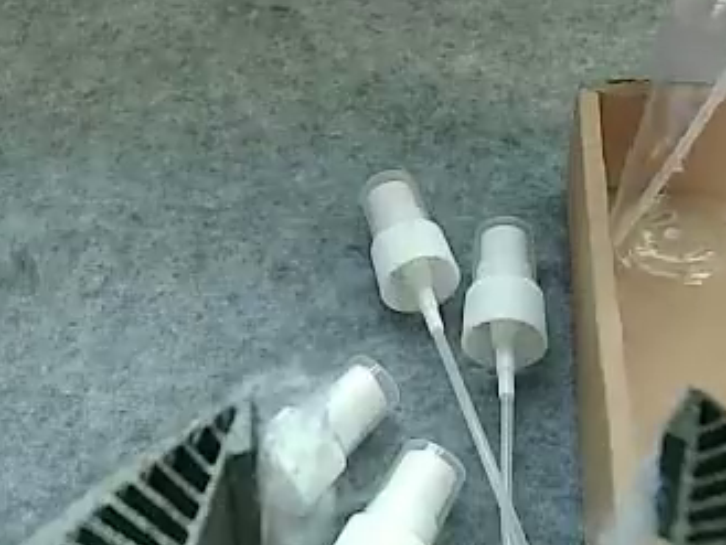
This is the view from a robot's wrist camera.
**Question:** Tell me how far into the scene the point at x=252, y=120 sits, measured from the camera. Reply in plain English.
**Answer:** About 0.34 metres.

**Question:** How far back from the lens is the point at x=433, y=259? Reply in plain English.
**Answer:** Around 0.27 metres.

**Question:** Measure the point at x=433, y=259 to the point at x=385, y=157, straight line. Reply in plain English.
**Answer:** About 0.06 metres.

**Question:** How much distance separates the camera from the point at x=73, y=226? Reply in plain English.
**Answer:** The camera is 0.31 metres from the point at x=73, y=226.

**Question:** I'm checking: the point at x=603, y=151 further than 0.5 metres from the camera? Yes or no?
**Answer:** No

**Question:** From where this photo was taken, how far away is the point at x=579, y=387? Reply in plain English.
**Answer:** The point at x=579, y=387 sits about 0.27 metres away.

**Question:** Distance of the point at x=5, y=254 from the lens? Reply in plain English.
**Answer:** Roughly 0.30 metres from the viewpoint.

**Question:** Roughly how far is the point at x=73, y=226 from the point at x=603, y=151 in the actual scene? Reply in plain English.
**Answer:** I get 0.16 metres.

